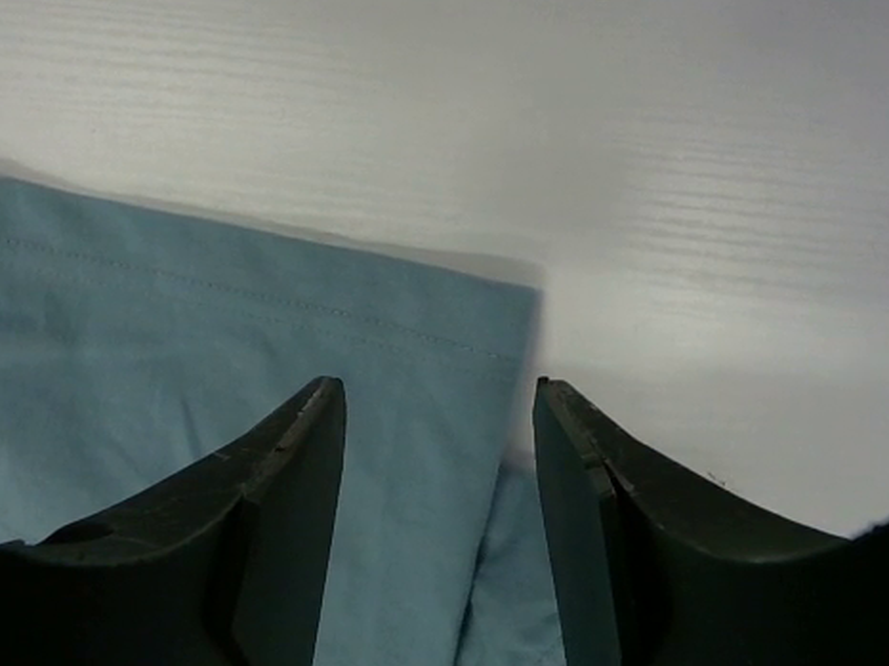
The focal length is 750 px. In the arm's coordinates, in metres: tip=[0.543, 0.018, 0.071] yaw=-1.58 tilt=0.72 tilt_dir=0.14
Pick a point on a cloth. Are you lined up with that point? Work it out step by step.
Cloth: at (46, 348)
Going straight down, the gripper lands at: (465, 337)
Offset right in the picture ≈ -0.132 m
Offset up in the picture ≈ -0.009 m
Picture right, in the arm's axes = (cos(yaw), sin(yaw)) = (cos(-1.58), sin(-1.58)) = (-0.009, -1.000)
Picture up, in the arm's axes = (-sin(yaw), cos(yaw)) = (1.000, -0.009)
Move = offset right · picture right + offset up · picture up = -0.132 · (-0.009, -1.000) + (-0.009) · (1.000, -0.009) = (-0.008, 0.132) m
Target = tip + move = (0.543, 0.018) + (-0.008, 0.132) = (0.535, 0.150) m
Distance to move = √((-0.008)² + 0.132²) = 0.132 m
Lined up (within 0.02 m)? 0.132 ≥ 0.02, so no
